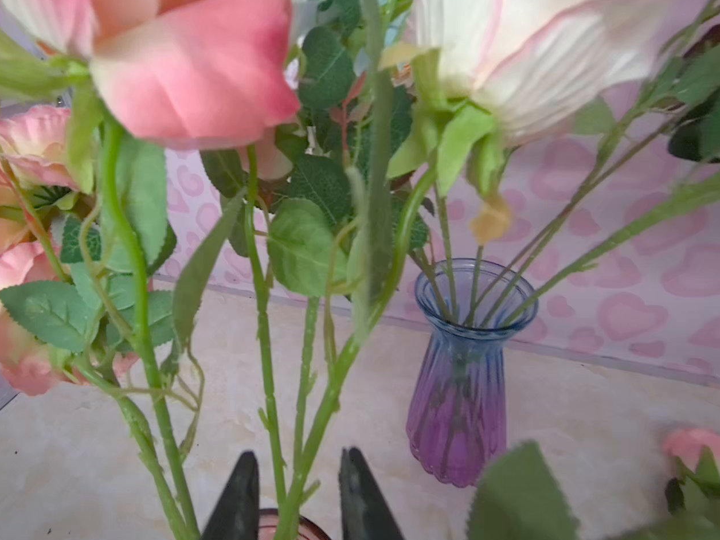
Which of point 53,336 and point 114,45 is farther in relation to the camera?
point 53,336

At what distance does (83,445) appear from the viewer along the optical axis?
48.0 cm

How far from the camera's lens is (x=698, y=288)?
0.543 m

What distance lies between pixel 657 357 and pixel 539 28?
64.7 centimetres

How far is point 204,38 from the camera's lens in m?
0.066

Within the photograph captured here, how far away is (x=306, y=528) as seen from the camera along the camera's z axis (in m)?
0.217

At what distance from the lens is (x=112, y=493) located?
434mm

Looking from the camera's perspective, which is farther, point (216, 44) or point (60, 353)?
point (60, 353)

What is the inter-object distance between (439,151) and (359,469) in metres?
0.084

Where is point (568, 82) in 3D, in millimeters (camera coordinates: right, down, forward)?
(47, -41, 96)

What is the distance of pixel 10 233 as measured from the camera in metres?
0.149

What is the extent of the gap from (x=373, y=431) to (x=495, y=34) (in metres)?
0.478

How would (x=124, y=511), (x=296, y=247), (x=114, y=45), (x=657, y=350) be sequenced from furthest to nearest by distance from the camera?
(x=657, y=350) > (x=124, y=511) > (x=296, y=247) > (x=114, y=45)

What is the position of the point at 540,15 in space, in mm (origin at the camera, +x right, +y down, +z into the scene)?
(38, -52, 89)

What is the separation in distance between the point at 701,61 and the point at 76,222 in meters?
0.381

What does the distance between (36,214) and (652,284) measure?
64.7 cm

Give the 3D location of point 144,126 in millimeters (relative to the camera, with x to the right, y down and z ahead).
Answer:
(-39, -24, 64)

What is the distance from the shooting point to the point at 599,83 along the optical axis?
9.7cm

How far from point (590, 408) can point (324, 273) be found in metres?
0.515

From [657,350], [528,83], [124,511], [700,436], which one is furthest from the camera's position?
[657,350]

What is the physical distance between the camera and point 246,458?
0.090 meters

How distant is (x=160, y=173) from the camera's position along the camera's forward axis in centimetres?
10.4

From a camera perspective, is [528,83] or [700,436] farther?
[700,436]
